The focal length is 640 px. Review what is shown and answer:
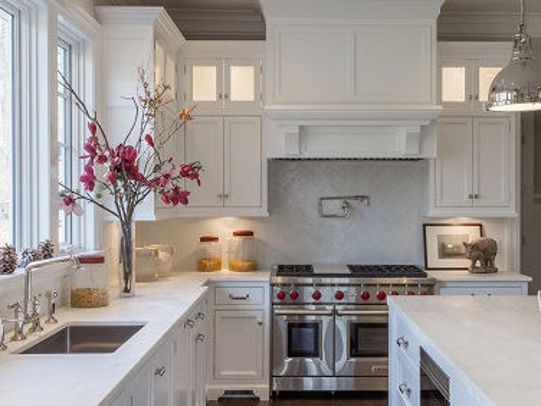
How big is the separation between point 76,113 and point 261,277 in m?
1.64

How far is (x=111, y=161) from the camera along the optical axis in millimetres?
3272

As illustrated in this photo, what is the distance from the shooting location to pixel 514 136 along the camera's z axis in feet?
15.0

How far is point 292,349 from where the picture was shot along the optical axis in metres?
4.43

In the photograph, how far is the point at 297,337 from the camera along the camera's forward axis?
4427 mm

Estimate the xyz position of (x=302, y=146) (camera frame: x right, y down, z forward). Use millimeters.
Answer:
(236, -410, 4584)

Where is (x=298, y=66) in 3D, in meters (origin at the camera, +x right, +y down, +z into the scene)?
(0.20, -0.95, 4.45)

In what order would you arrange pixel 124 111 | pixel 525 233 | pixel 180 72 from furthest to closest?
pixel 525 233, pixel 180 72, pixel 124 111

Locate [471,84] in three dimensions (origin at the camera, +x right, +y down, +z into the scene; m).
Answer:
(1.48, -0.87, 4.60)

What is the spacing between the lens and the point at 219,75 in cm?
469

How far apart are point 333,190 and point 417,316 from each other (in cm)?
242

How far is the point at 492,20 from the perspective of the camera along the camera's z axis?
4871mm

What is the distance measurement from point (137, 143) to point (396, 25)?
1987 mm

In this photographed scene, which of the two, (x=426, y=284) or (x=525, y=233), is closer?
(x=426, y=284)

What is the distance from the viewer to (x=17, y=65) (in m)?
3.07

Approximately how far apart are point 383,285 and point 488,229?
111 centimetres

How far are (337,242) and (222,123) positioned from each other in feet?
4.26

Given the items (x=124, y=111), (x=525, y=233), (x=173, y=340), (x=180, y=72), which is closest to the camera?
(x=173, y=340)

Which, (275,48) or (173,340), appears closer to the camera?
(173,340)

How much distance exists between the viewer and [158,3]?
4850 millimetres

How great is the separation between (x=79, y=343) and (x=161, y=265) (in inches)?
66.0

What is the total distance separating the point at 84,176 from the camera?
3.15m
